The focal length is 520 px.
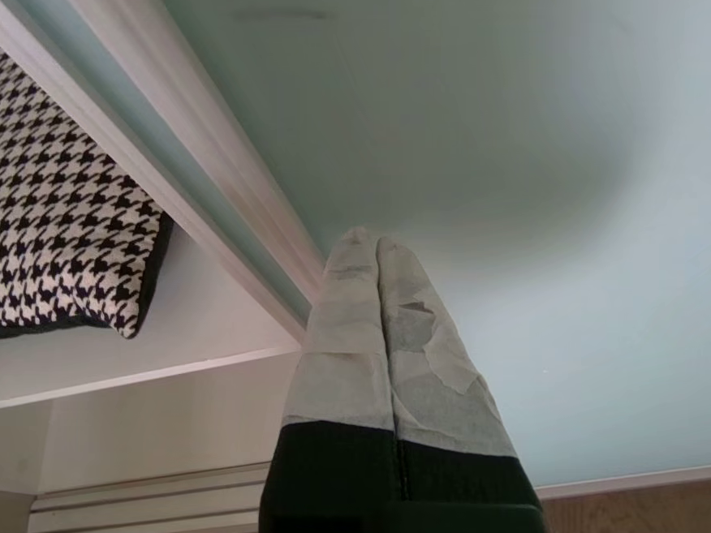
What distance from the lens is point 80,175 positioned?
1.484ft

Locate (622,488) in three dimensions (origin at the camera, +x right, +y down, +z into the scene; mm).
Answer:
(402, 337, 804)

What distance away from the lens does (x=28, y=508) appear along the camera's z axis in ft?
3.076

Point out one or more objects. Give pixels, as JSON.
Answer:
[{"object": "door glass", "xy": [532, 188]}]

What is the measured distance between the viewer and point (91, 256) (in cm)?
40.9

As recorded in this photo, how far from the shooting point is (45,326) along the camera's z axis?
1.479 feet

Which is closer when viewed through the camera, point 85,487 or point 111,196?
point 111,196

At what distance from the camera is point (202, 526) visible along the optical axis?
2.808 feet

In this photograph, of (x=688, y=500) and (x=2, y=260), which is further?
(x=688, y=500)

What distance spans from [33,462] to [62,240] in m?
0.770

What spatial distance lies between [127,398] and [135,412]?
37mm

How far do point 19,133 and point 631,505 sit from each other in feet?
3.104

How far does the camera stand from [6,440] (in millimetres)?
902

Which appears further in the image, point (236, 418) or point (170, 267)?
point (236, 418)

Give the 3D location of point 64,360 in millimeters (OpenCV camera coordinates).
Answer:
(-291, 94, 499)

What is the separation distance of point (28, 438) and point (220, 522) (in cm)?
42.4

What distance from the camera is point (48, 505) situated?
939 millimetres

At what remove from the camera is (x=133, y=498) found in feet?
2.986
